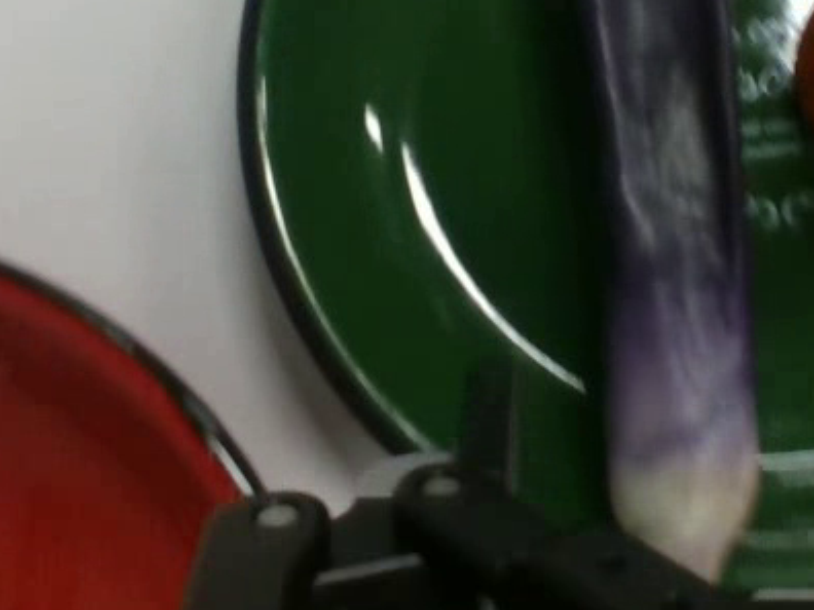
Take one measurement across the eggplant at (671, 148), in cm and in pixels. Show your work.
Real size ≈ 2.9 cm
Edge pixels: (601, 155), (738, 143)
Size in pixels = √((738 − 601)² + (155 − 143)²) = 138 px
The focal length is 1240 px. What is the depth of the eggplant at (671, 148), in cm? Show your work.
Distance = focal length × real size ÷ size in pixels = 1240 × 2.9 ÷ 138 = 26.1 cm
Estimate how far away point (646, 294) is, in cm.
25.5
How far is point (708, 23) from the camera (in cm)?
26.8
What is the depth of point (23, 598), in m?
0.28
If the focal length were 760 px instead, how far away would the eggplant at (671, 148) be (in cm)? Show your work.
Distance = focal length × real size ÷ size in pixels = 760 × 2.9 ÷ 138 = 16.0 cm
